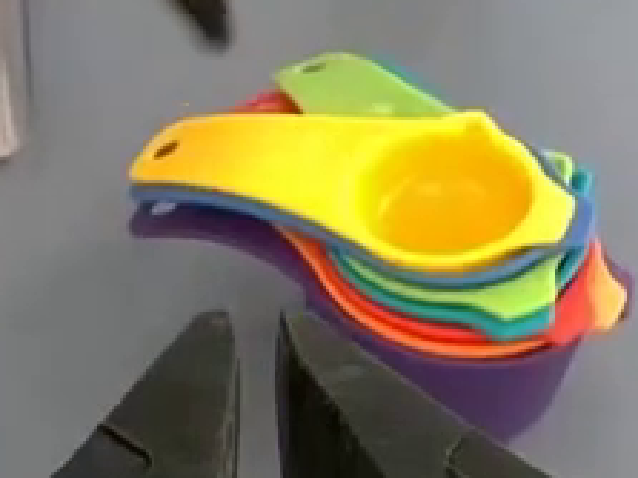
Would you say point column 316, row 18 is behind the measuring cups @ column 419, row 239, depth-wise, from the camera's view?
Yep.
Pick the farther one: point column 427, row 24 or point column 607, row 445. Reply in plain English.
The more distant is point column 427, row 24.
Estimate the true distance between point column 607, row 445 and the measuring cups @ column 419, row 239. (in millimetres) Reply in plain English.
About 92 millimeters, straight-line.
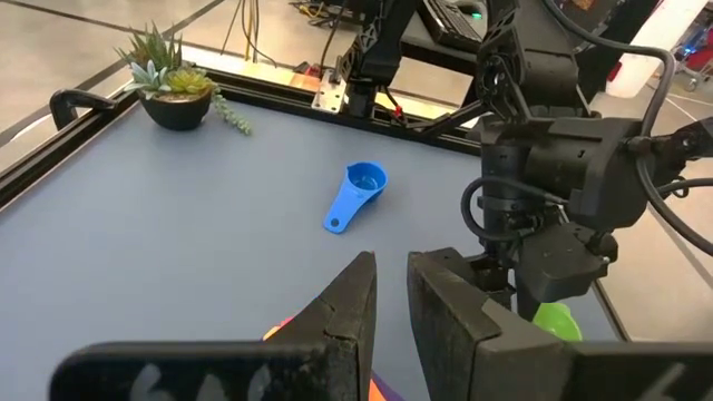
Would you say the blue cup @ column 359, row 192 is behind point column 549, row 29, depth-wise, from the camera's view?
Yep.
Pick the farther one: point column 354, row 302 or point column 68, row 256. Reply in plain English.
The more distant is point column 68, row 256.
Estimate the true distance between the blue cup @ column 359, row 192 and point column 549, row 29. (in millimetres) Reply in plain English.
About 279 millimeters, straight-line.
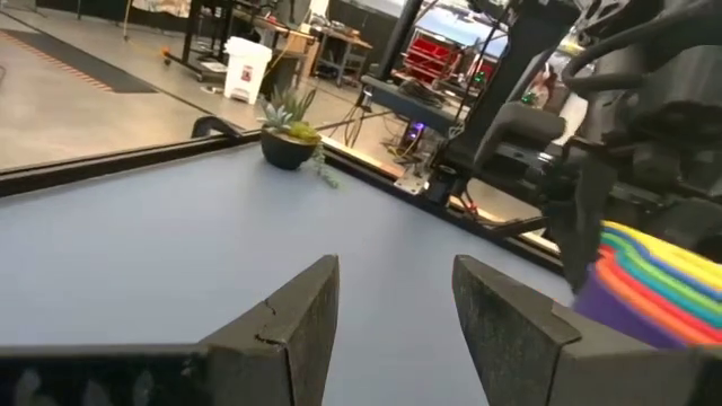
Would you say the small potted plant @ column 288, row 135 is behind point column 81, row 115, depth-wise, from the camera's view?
Nope.
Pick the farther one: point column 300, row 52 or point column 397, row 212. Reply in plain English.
The more distant is point column 300, row 52.
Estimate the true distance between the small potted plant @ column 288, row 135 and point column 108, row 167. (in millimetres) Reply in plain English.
About 264 millimeters, straight-line.
